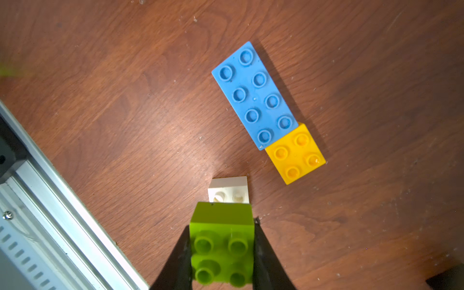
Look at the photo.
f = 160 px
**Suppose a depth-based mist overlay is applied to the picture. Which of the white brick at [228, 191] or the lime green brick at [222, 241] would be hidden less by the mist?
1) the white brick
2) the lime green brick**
2

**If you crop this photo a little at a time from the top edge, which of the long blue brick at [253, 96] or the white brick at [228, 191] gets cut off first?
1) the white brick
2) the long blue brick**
2

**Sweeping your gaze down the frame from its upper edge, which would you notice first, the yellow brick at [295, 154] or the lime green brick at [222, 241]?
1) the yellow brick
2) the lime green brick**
1

